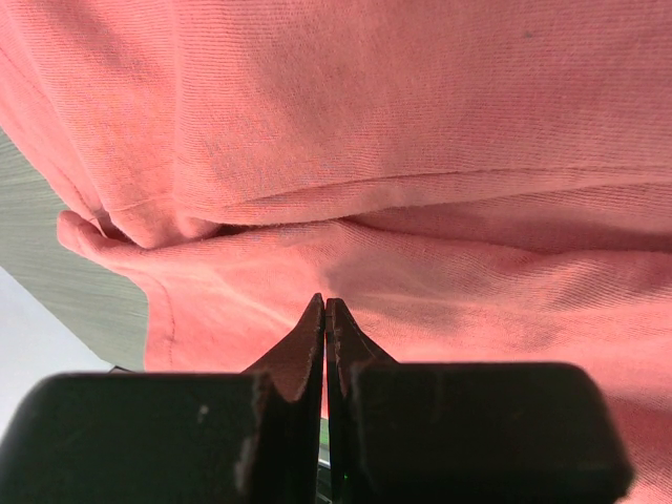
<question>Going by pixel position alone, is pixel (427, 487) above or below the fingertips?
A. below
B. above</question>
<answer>A</answer>
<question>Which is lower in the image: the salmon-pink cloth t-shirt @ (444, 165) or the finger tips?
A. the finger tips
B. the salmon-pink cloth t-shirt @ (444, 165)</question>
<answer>A</answer>
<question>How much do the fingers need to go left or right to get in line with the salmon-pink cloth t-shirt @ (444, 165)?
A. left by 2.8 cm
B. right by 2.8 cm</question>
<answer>B</answer>
